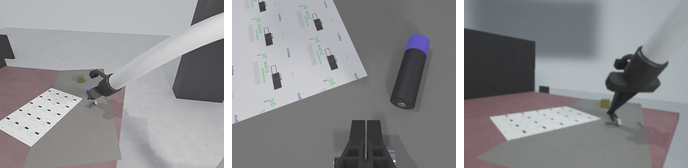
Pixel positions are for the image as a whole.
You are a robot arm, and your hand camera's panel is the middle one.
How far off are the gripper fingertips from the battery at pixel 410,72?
6.2 cm
